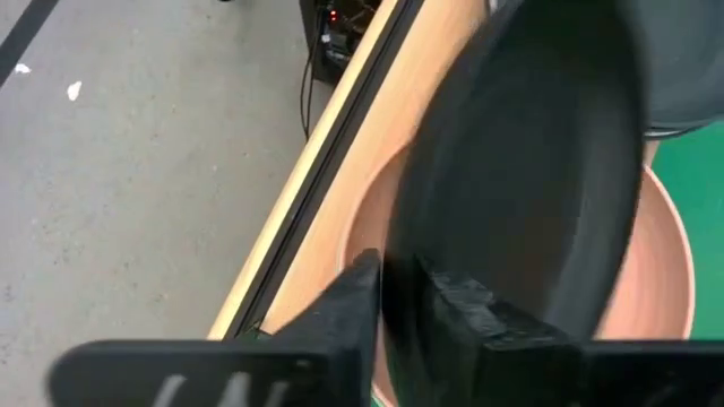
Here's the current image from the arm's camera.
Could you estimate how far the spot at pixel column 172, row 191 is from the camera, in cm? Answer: 107.7 cm
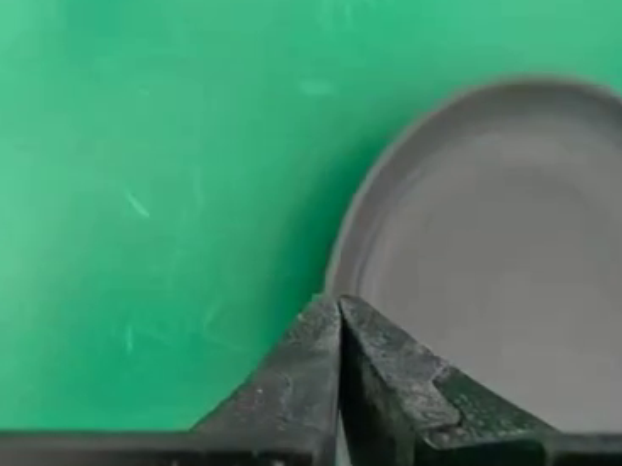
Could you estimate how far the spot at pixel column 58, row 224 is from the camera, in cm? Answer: 17.3 cm
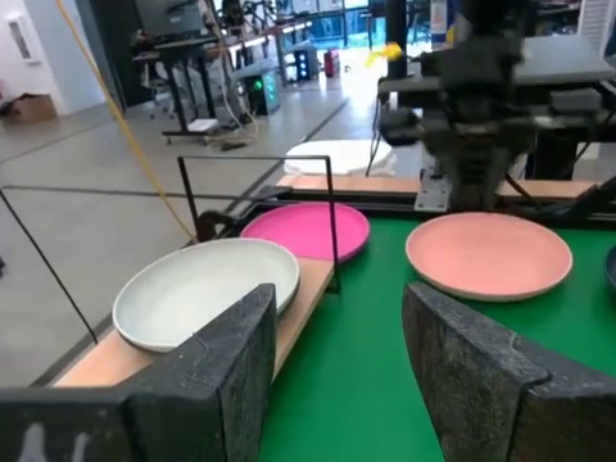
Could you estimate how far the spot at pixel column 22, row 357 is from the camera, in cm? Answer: 180.8 cm
